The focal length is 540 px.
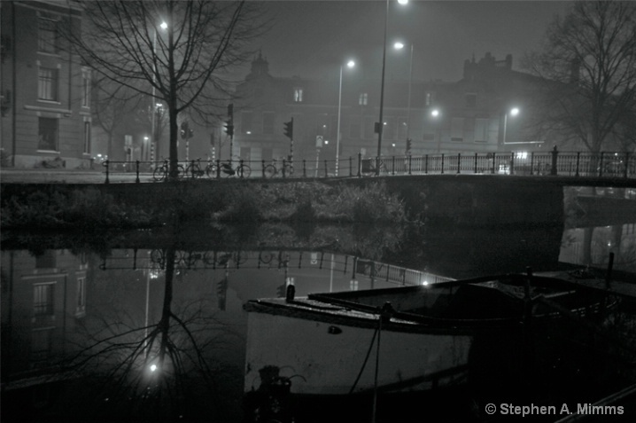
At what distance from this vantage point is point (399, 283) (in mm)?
12977

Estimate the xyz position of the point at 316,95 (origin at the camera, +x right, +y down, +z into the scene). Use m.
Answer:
(-0.16, -13.74, 64.38)

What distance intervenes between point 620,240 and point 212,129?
55.8 metres

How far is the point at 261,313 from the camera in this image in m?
5.48

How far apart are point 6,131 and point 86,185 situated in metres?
17.4

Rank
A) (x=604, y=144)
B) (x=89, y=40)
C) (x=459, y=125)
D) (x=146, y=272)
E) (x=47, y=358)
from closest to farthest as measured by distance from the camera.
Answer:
(x=47, y=358) < (x=146, y=272) < (x=89, y=40) < (x=604, y=144) < (x=459, y=125)

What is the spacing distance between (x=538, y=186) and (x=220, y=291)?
68.3 feet

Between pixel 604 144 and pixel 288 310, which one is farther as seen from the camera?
pixel 604 144

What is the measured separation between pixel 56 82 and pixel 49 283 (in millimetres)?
28898

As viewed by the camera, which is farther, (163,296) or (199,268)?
(199,268)

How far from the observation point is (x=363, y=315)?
18.4ft

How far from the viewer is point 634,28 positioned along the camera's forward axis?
34750mm

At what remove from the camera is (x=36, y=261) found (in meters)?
13.7

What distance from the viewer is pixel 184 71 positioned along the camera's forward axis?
24.4 meters

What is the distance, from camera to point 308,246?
18125 mm

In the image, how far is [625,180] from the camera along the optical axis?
23.2 m

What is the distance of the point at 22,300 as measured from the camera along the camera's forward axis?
10.2 metres

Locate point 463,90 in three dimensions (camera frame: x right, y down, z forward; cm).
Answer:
(1744, -1453, 6506)

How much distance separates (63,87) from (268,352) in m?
36.4

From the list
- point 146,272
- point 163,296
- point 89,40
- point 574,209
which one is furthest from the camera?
point 574,209

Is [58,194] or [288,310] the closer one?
[288,310]

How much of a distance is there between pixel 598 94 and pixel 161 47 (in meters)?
28.0

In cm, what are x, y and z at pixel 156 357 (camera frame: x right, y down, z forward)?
(-215, 195, 724)
